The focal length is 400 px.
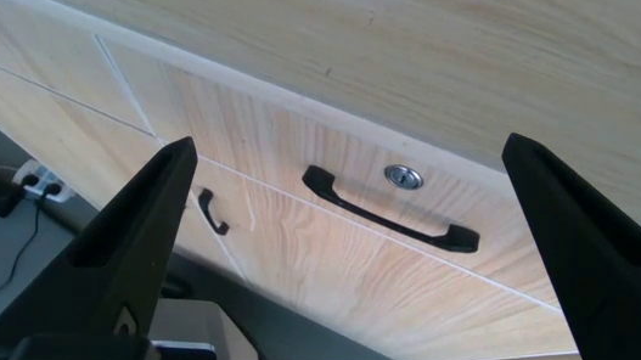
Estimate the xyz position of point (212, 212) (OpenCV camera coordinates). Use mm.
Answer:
(-147, 43, 546)

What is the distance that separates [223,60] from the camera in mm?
251

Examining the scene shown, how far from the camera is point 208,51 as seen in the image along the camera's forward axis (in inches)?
9.98

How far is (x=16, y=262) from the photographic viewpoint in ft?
3.315

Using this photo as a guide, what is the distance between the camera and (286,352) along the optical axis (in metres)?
0.976

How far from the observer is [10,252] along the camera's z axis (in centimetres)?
101.8

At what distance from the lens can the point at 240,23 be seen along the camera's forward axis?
10.55 inches

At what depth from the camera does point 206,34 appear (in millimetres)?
259

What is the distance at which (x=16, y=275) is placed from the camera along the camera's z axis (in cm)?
99.6

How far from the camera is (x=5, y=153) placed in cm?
111.2

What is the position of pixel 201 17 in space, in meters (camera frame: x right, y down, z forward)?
(-0.081, -0.111, 0.266)
